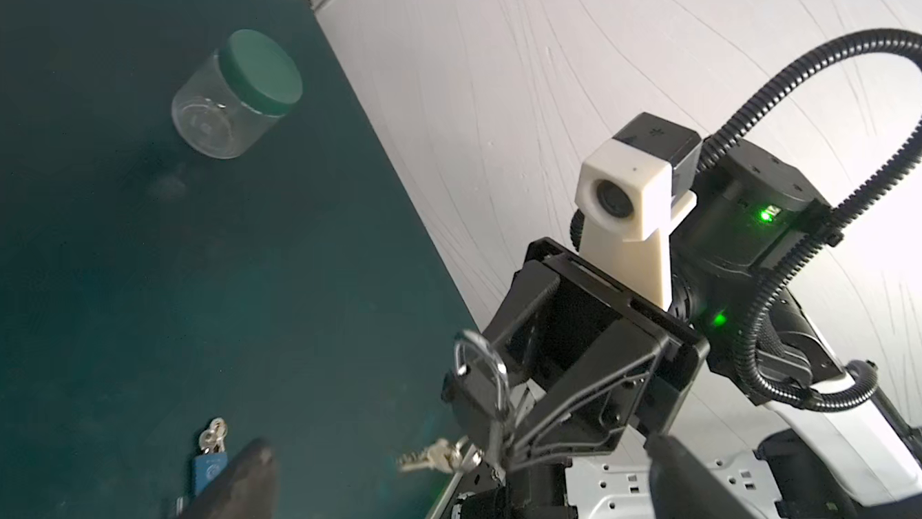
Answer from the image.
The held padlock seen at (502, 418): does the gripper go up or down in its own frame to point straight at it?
down
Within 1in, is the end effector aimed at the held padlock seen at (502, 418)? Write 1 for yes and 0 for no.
0
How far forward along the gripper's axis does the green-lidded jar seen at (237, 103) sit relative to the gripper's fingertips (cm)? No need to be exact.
38cm
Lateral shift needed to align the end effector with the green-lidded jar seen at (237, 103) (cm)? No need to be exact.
left: 21cm
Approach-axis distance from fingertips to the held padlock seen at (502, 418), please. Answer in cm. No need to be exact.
7cm
